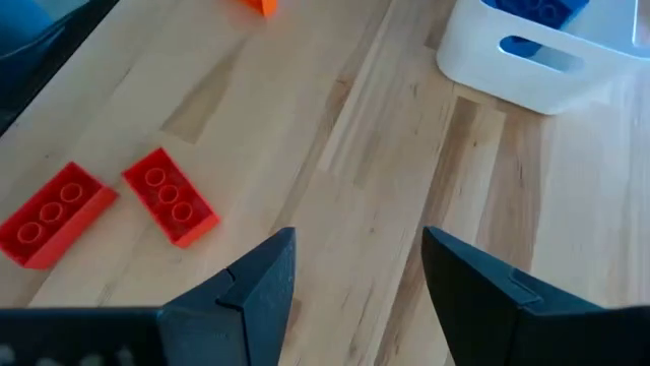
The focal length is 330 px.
Tell me how the hand must move, in its own frame, to be at the white bin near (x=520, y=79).
=> Estimate: 14.0 cm right, 4.2 cm up and 17.8 cm forward.
Could you work out how far sideways the hand has to go to line up with the red block near (x=46, y=225)?
=> Should be 19.5 cm left.
What's the remaining forward stroke to the red block near (x=46, y=225)?
=> 9.1 cm or so.
